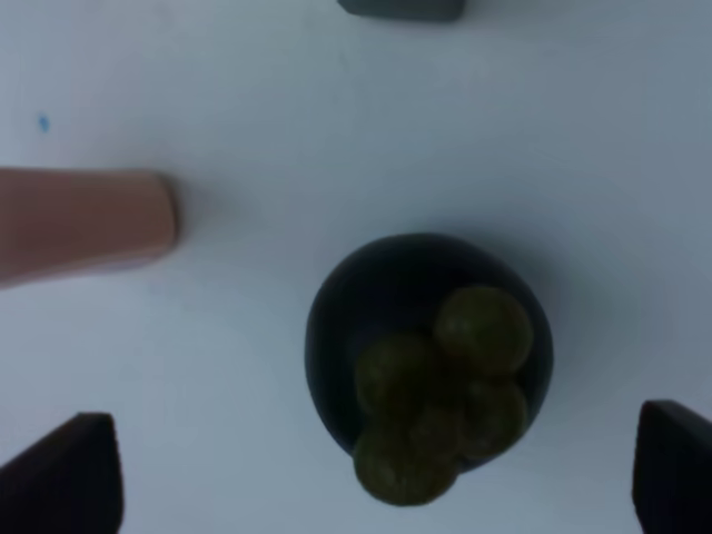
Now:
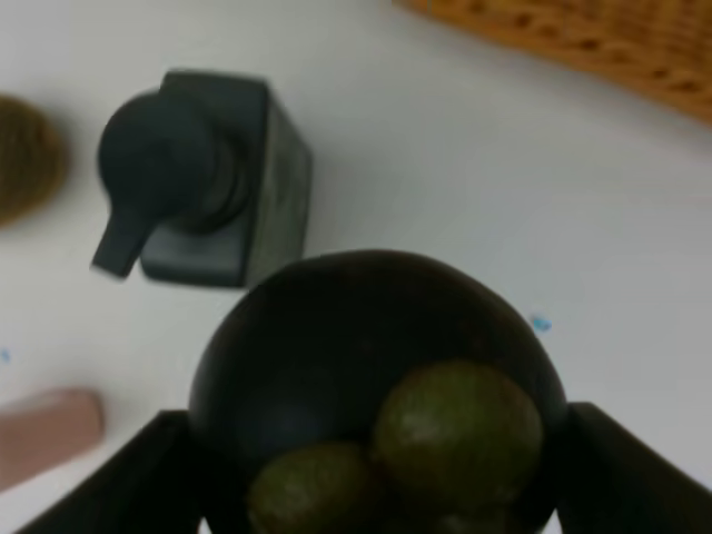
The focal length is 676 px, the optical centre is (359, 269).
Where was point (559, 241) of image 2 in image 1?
out of view
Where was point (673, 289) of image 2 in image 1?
out of view
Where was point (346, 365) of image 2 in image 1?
moved
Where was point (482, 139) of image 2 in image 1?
out of view
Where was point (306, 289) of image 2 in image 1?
moved
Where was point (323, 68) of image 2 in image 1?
out of view
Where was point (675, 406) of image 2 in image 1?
out of view
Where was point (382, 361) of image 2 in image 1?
moved
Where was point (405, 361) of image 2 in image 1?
moved
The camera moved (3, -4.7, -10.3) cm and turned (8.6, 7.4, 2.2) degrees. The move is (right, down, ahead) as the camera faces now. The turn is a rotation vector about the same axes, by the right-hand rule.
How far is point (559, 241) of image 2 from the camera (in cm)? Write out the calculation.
Match in image 1: out of view, so can't triangulate
Estimated depth ≈ 30.6 cm
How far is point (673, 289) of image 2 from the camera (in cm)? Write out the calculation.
Match in image 1: out of view, so can't triangulate
Estimated depth ≈ 30.4 cm
